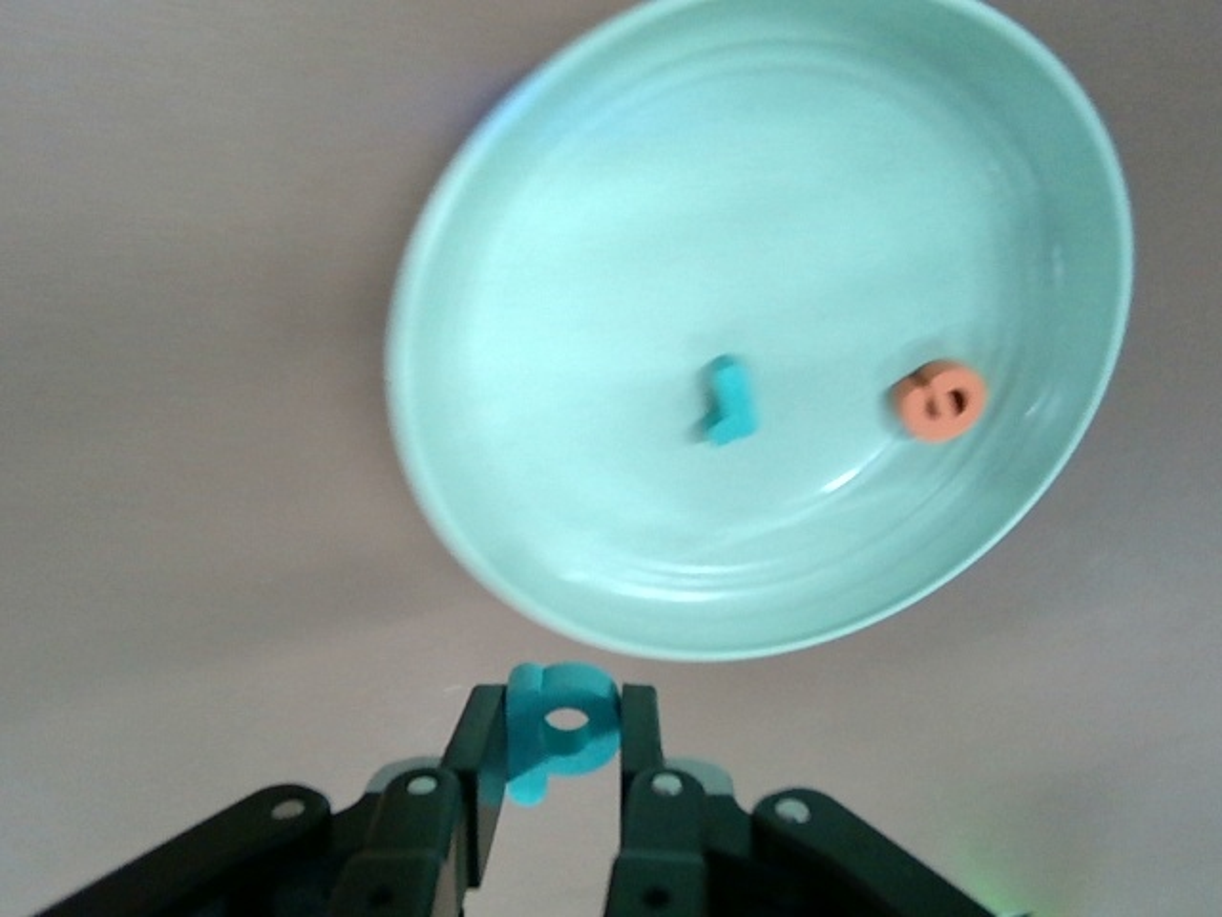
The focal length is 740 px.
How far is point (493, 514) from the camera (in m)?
0.222
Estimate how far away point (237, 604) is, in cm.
25.2
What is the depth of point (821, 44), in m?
0.169
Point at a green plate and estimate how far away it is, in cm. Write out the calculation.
Location: (837, 195)
Opposite edges: (390, 329), (1121, 329)
Size in the image = 1121 - 390 = 731 px
Physical size ≈ 19.3 cm
Depth = focal length × physical size / size in the image = 740 × 19.3 / 731 = 19.5 cm
